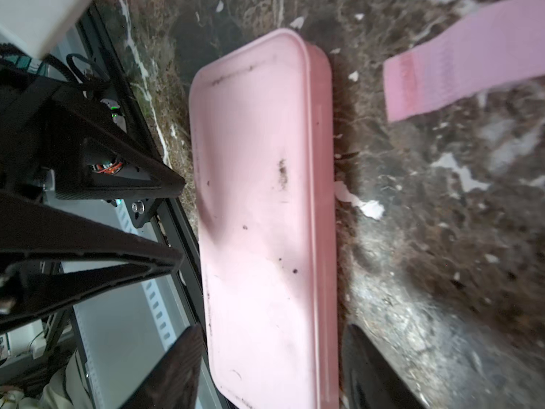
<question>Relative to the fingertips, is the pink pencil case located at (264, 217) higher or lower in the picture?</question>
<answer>higher</answer>
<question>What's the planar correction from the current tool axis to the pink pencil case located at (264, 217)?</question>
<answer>0.1cm to the left, 2.3cm up</answer>
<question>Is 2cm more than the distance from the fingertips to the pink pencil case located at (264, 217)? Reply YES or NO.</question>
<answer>NO</answer>
